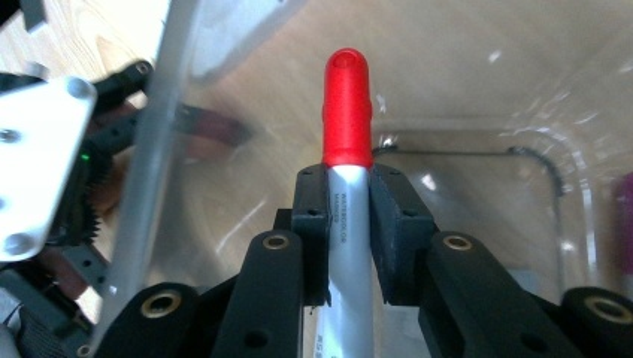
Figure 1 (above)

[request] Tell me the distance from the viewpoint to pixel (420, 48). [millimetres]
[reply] 196 mm
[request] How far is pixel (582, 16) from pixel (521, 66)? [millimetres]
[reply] 41 mm
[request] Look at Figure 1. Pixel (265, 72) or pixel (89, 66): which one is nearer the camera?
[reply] pixel (265, 72)
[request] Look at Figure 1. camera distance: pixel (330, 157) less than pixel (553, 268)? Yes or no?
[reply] yes
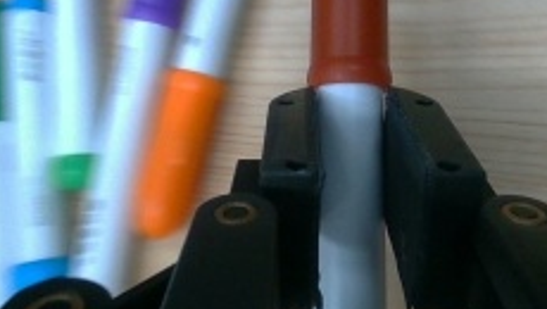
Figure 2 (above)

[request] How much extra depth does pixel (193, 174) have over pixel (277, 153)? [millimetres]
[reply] 68 mm
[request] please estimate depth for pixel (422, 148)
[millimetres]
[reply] 79 mm
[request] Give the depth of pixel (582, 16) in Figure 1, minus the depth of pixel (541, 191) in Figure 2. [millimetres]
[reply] 47 mm
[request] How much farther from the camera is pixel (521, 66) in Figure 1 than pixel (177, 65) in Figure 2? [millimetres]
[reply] 29 mm
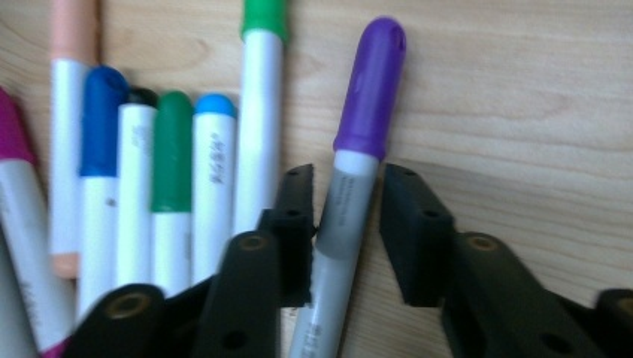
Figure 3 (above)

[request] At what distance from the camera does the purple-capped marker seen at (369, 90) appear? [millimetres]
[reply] 100 mm
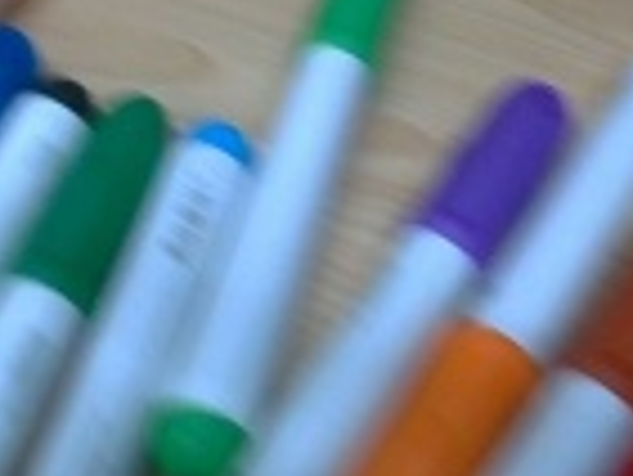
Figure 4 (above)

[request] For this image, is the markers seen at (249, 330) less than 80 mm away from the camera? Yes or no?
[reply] no
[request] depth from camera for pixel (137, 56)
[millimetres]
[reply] 209 mm
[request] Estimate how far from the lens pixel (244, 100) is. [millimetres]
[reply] 203 mm
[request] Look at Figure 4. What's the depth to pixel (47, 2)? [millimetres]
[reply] 216 mm
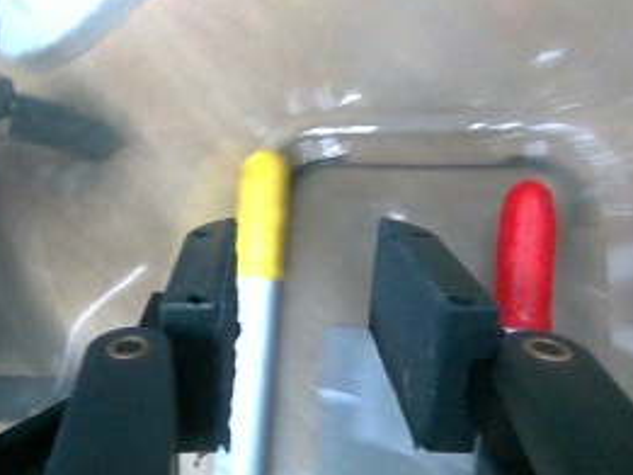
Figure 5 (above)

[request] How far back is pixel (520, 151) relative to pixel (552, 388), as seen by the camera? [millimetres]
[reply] 128 mm
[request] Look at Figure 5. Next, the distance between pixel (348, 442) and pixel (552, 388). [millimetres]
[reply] 126 mm
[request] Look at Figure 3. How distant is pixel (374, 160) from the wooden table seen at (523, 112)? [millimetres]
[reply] 56 mm
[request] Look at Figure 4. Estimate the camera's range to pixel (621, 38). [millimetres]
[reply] 223 mm
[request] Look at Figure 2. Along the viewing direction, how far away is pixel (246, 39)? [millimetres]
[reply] 159 mm
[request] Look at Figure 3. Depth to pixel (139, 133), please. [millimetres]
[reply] 124 mm
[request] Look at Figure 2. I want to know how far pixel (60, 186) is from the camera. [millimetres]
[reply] 162 mm
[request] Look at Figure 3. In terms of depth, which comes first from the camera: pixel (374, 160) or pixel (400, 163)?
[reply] pixel (374, 160)
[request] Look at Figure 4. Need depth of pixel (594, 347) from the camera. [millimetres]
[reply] 161 mm
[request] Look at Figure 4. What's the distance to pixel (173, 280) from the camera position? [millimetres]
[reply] 161 mm
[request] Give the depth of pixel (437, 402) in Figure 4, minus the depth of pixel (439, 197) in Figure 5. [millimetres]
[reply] -42 mm
